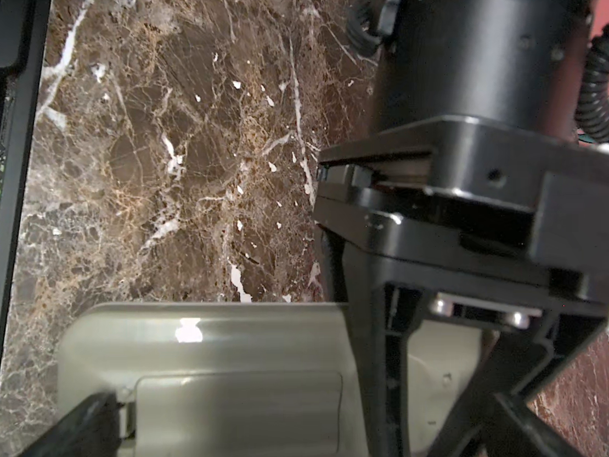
### Should the TCP slide left or right to align with the battery cover at (237,422)? Reply in plain English.
Hmm, left.

### Should the jaws be shifted right to match up with the remote control at (221,347)? Reply YES or NO.
NO

### Given the wrist camera frame, should the end effector be moved up or down to point directly at the remote control at (221,347)? Reply in plain English.
Shift up, then it points at the remote control at (221,347).

### Along the gripper's pointing direction, how far is the fingertip plane from the remote control at (221,347) (mm)? A rough figure will do. Reply in plain English.
Roughly 11 mm.

